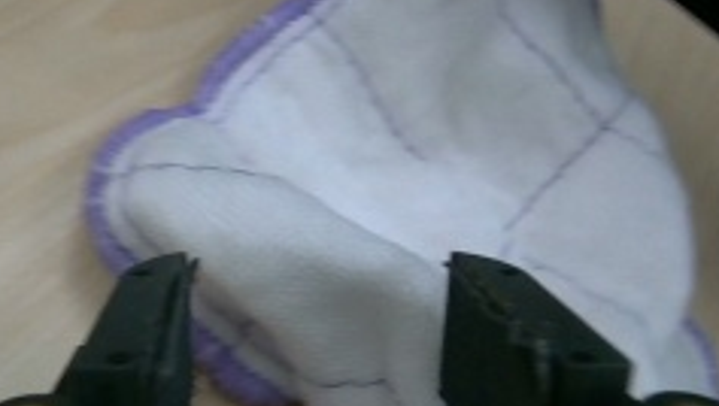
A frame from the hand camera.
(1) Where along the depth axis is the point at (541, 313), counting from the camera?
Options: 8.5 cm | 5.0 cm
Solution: 8.5 cm
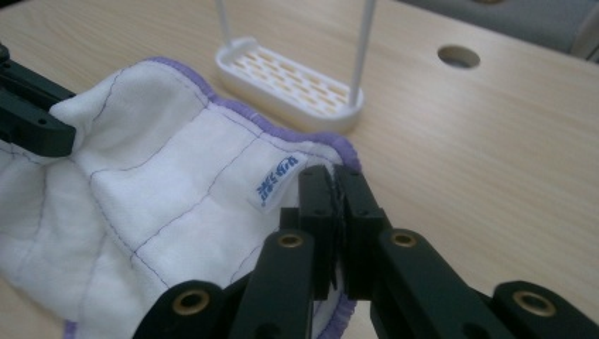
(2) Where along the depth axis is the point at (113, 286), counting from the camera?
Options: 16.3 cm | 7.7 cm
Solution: 16.3 cm
